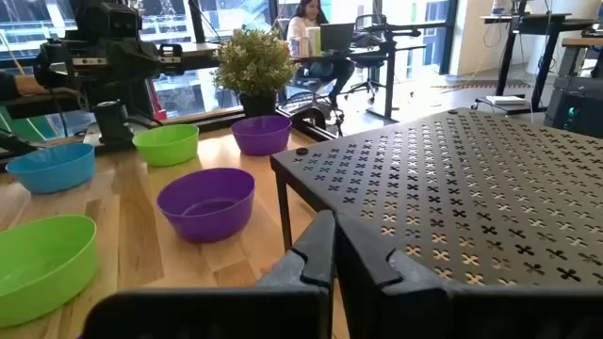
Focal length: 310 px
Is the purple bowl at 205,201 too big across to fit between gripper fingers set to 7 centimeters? Yes
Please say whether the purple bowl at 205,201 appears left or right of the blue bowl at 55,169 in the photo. Right
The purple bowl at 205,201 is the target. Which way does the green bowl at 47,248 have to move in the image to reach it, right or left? Right
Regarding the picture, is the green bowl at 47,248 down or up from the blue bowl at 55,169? Down
